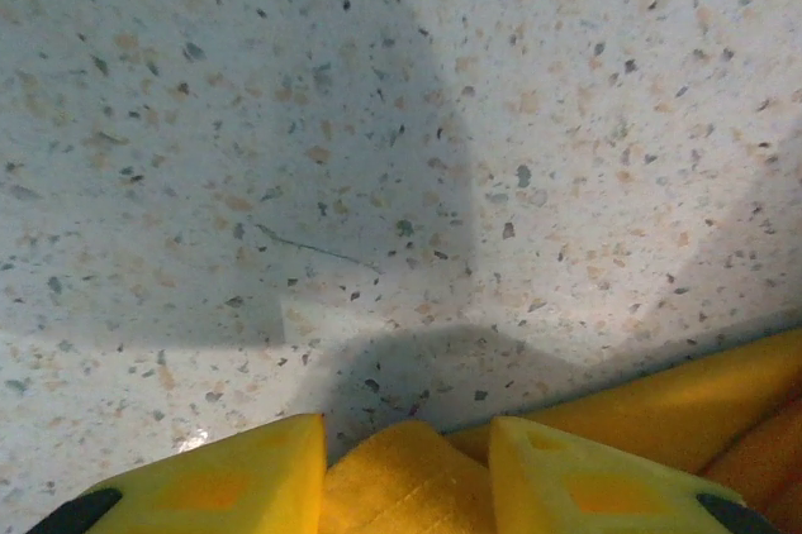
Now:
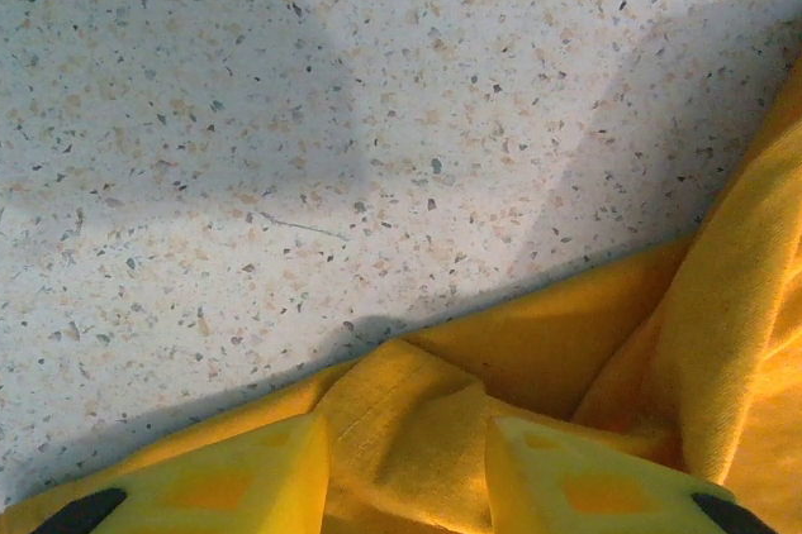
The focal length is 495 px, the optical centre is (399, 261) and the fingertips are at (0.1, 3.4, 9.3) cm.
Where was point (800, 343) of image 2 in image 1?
out of view
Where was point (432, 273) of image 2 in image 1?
[496, 324]
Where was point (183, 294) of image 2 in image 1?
[135, 331]
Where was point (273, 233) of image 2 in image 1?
[273, 256]
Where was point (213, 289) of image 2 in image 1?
[181, 327]
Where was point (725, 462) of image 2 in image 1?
out of view
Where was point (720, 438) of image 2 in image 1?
out of view
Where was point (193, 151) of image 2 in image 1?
[153, 122]
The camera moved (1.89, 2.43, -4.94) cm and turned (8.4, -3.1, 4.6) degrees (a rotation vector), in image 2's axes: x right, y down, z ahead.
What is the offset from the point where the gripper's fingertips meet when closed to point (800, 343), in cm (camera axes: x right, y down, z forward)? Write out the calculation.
In image 1: out of view, so can't triangulate
Depth ≈ 15.7 cm
Right of the camera ≈ 12.9 cm
Down from the camera ≈ 2.6 cm
Offset = (right, down, depth) − fingertips = (12.9, 2.6, 15.7) − (0.1, 3.4, 9.3) = (12.8, -0.8, 6.4) cm
Between the fingers? no
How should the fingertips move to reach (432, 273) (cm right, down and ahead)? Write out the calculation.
In image 1: (496, 324)
Lens distortion: small
With the camera's turn undone = (496, 324) rotated by (-8.4, 3.1, -4.6) degrees = (535, 391)
Parallax in y = 391 − 273 = 118 px
Pixels from centre = 391 − 261 = 130 px
Depth = (focal length × move down − pixels from centre × move ahead) / parallax = (495 × 2.43 − 130 × (-4.94)) / 118 = (1202.85 − (-642.2)) / 118 = 1845.05 / 118 = 15.6 cm
Right of the camera = (x − centre x) × depth / focal length = (432 − 399) × 15.6 / 495 = 1.0 cm
Down from the camera = (y − centre y) × depth / focal length = (273 − 261) × 15.6 / 495 = 0.4 cm
Offset = (right, down, depth) − fingertips = (1.0, 0.4, 15.6) − (0.1, 3.4, 9.3) = (0.9, -3.0, 6.3) cm
Between the fingers? no
